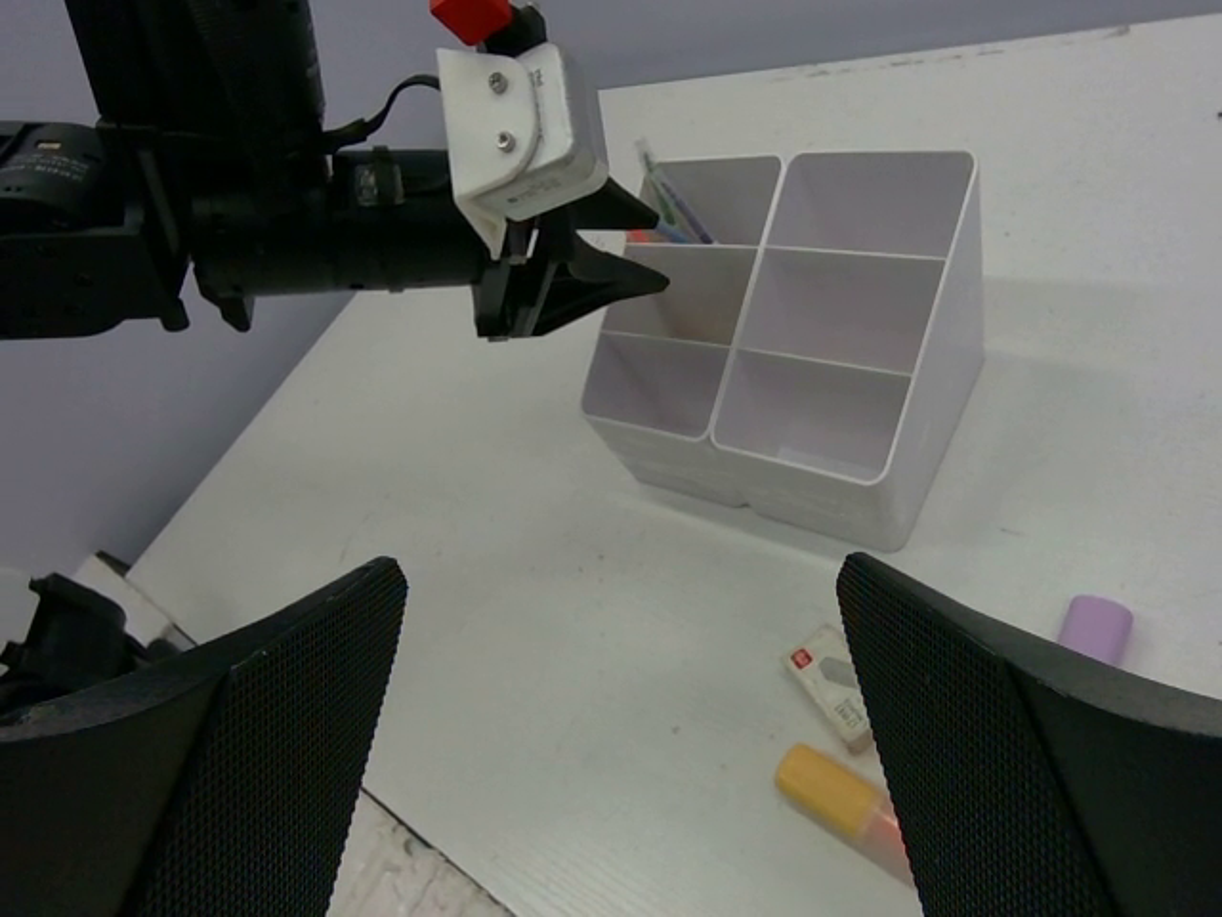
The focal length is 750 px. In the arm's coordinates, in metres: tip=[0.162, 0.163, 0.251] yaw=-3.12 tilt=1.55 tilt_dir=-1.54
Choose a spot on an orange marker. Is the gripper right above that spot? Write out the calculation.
Orange marker: pixel (841, 788)
Where the gripper would land: (861, 819)
Offset right in the picture ≈ -0.006 m
Offset up in the picture ≈ 0.013 m
Picture right, in the arm's axes = (cos(yaw), sin(yaw)) = (cos(-3.12), sin(-3.12)) = (-1.000, -0.022)
Picture up, in the arm's axes = (-sin(yaw), cos(yaw)) = (0.022, -1.000)
Move = offset right * picture right + offset up * picture up = -0.006 * (-1.000, -0.022) + 0.013 * (0.022, -1.000) = (0.006, -0.013) m
Target = tip + move = (0.162, 0.163) + (0.006, -0.013) = (0.168, 0.150) m
Distance to move = sqrt(0.006^2 + (-0.013)^2) = 0.014 m
Lined up (within 0.02 m)? 0.014 < 0.02, so yes
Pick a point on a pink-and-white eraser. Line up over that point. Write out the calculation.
Pink-and-white eraser: pixel (835, 681)
Where the gripper would land: (861, 819)
Offset right in the picture ≈ -0.001 m
Offset up in the picture ≈ 0.061 m
Picture right, in the arm's axes = (cos(yaw), sin(yaw)) = (cos(-3.12), sin(-3.12)) = (-1.000, -0.022)
Picture up, in the arm's axes = (-sin(yaw), cos(yaw)) = (0.022, -1.000)
Move = offset right * picture right + offset up * picture up = -0.001 * (-1.000, -0.022) + 0.061 * (0.022, -1.000) = (0.002, -0.061) m
Target = tip + move = (0.162, 0.163) + (0.002, -0.061) = (0.164, 0.102) m
Distance to move = sqrt(0.002^2 + (-0.061)^2) = 0.061 m
Lined up before moving (within 0.02 m)? 0.061 >= 0.02, so no
